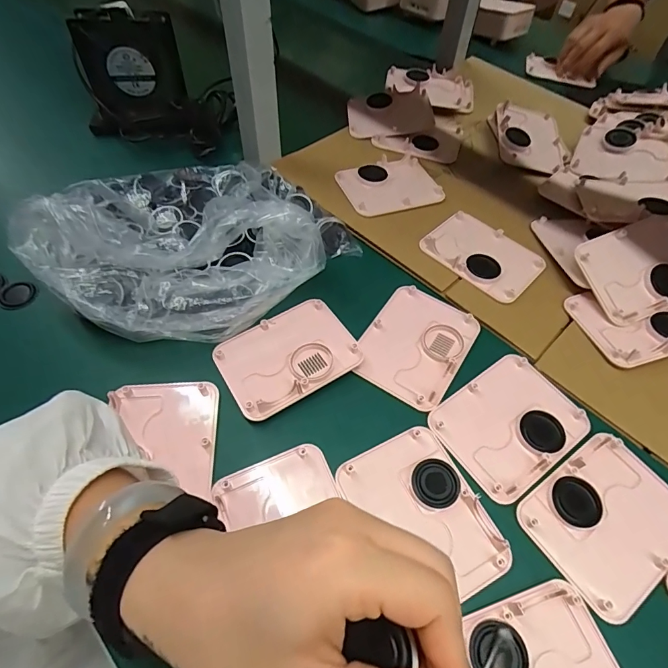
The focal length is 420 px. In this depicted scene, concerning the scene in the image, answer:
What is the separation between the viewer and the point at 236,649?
14.4cm

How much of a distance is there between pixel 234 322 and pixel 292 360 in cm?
6.7

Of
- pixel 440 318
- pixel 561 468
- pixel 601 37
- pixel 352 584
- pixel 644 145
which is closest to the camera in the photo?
pixel 352 584

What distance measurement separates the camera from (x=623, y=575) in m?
0.315

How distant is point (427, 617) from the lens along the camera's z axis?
144 millimetres

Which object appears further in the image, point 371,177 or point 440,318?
point 371,177

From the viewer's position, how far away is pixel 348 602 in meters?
0.138

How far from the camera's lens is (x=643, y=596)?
0.308 meters

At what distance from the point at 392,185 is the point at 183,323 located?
32.9 centimetres

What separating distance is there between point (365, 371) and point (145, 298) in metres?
0.220

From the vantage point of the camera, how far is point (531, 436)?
0.371 meters

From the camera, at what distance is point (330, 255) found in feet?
1.610

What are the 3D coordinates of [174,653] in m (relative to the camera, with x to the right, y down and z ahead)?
(-0.057, 0.114, 0.149)

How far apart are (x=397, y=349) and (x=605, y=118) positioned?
0.523 meters

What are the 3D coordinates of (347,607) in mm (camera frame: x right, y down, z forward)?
(4, 90, 138)

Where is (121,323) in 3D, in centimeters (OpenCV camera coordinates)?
(-19.7, -1.0, 38.9)

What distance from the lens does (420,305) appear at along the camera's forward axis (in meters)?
0.454

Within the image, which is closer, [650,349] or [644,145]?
[650,349]

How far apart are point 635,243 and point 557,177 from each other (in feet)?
0.560

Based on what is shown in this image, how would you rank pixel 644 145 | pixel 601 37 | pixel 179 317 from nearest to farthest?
pixel 179 317, pixel 644 145, pixel 601 37

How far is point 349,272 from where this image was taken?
0.483m

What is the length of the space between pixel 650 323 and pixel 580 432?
0.152 m

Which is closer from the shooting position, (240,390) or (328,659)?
(328,659)
